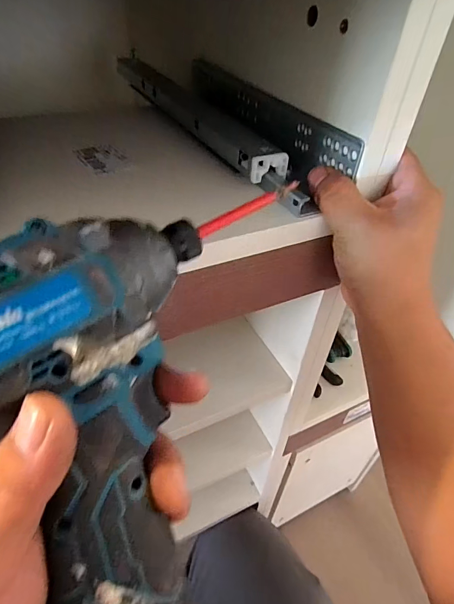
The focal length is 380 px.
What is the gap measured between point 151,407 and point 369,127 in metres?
0.21

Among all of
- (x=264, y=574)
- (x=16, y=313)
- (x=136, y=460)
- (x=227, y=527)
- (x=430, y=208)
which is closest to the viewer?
(x=16, y=313)

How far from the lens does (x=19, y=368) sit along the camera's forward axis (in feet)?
0.40

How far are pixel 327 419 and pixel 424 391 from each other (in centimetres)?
30.3

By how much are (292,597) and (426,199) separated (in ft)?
1.74

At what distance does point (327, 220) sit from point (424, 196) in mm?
67

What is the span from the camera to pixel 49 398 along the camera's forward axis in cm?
12.3

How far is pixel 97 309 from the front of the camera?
13.4cm

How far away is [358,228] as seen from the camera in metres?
0.26

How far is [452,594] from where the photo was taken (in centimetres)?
27.0

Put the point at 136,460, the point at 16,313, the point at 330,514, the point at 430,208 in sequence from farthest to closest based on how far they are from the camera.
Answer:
the point at 330,514 > the point at 430,208 > the point at 136,460 > the point at 16,313

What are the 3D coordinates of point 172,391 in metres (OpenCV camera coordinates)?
(-0.024, 0.039, 0.166)

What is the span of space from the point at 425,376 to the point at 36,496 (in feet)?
0.82

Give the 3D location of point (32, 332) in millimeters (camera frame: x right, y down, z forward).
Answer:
(-64, 10, 123)

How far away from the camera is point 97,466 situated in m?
0.14

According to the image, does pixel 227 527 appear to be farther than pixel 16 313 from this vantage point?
Yes

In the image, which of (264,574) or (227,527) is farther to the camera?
(227,527)

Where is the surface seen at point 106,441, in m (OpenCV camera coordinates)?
(-0.047, 0.054, 0.147)

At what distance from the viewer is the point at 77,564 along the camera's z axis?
134mm

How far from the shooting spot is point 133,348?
0.500 feet

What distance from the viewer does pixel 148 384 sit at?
16.5 centimetres

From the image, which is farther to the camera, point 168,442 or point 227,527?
point 227,527

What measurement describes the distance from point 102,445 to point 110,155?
0.876 ft
